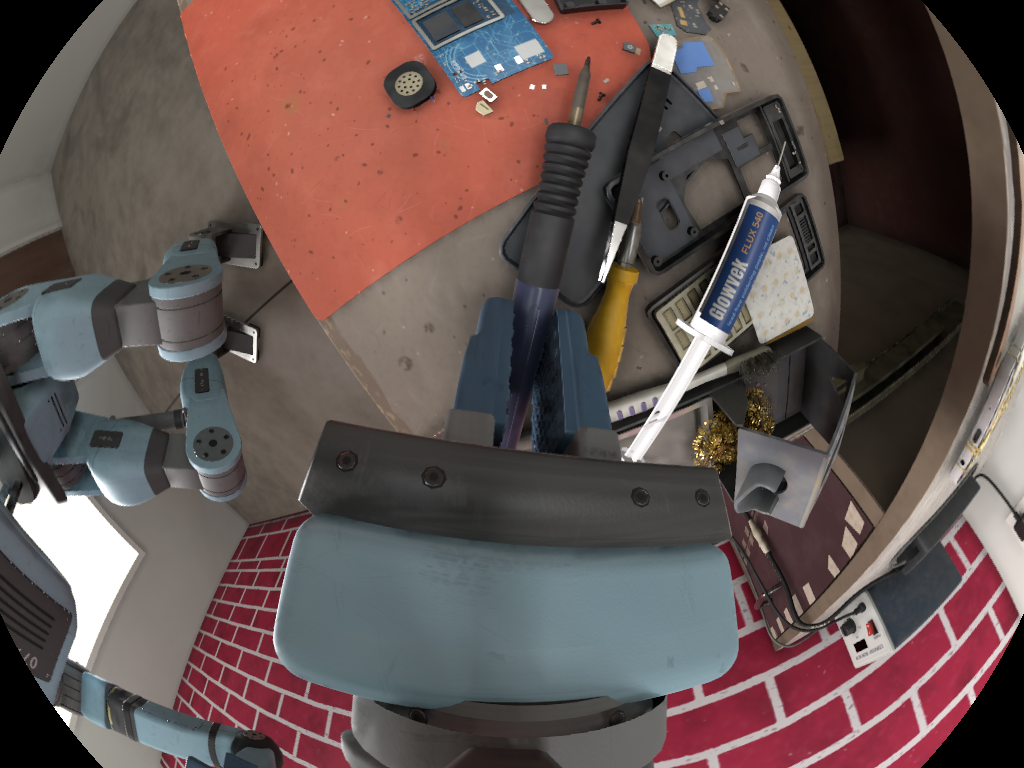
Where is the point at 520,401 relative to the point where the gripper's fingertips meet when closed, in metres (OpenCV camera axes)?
(-0.001, 0.023, 0.005)

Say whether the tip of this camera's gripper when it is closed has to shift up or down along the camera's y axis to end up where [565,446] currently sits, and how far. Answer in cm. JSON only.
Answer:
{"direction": "down", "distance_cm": 3.3}

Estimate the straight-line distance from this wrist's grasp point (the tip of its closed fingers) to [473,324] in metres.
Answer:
0.025

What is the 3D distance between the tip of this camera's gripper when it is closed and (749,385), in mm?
131

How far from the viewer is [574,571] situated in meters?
0.054

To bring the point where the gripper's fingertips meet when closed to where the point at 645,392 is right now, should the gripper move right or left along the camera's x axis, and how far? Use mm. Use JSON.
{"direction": "right", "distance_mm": 57}

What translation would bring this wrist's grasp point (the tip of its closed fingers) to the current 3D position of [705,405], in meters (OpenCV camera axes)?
(0.090, 0.027, 0.017)

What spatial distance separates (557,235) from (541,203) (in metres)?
0.012

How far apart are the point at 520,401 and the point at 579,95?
0.382 feet

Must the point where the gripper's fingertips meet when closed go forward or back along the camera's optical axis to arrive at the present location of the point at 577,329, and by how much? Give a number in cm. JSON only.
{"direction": "back", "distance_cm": 2.1}

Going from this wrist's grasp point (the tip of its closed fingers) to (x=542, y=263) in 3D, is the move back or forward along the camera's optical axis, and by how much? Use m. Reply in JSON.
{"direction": "back", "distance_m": 0.024}

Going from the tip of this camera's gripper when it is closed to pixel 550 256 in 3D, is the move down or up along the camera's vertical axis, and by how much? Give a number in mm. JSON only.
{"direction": "up", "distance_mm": 25}

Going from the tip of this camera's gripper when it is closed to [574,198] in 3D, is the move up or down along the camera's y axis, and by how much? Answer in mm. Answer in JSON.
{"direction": "up", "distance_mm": 44}

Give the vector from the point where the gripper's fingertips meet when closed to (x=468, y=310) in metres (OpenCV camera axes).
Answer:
(-0.023, -0.014, 0.008)

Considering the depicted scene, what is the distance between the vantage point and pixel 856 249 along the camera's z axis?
317 mm

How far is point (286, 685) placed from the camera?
1.726ft

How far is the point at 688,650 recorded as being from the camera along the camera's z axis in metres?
0.044

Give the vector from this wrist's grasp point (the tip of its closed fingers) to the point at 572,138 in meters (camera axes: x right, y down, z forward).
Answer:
(0.014, -0.059, -0.046)

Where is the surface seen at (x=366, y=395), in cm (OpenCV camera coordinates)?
(-43.2, 3.4, 94.0)
